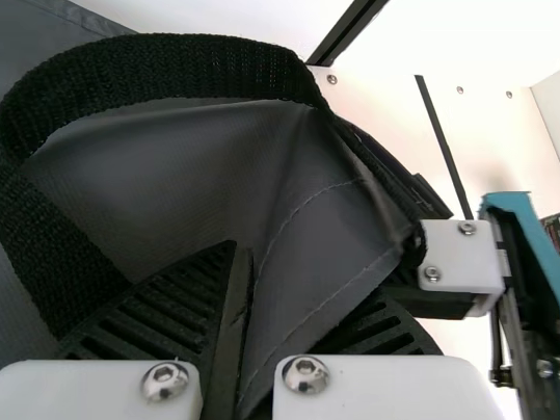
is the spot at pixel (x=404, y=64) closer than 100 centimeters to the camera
yes
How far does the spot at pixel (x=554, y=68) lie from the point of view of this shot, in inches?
About 27.2 inches.
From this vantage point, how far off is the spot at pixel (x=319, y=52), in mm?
Roughly 483 millimeters.
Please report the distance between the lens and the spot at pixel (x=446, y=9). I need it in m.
The spot at pixel (x=446, y=9) sits about 0.464 meters away.
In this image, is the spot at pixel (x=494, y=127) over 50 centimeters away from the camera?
yes
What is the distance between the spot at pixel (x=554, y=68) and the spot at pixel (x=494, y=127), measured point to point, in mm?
174 millimeters
